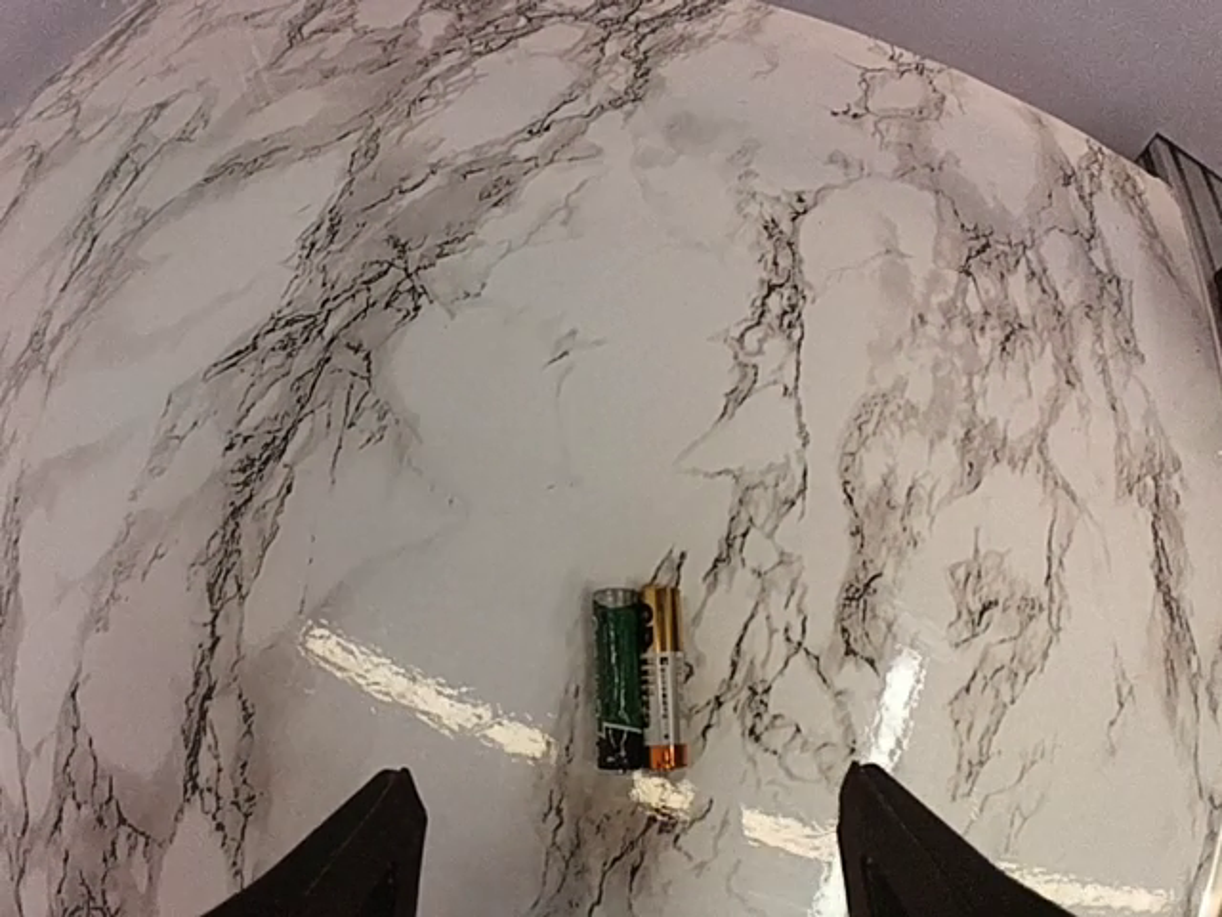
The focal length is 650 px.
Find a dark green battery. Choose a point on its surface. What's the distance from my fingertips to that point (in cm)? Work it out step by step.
Where the fingertips would meet: pixel (629, 807), depth ≈ 9.3 cm
Dark green battery: pixel (617, 606), depth ≈ 14.6 cm
Ahead = object depth − fingertip depth = 14.6 − 9.3 = 5.3 cm
Right of the fingertips ≈ -0.2 cm
Down from the fingertips ≈ -2.2 cm
Total distance = √(ahead² + right² + down²) = √(5.3² + (-0.2)² + (-2.2)²) = 5.7 cm
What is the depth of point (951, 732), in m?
0.145
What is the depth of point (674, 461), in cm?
17.1
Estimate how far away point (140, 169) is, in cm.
21.5
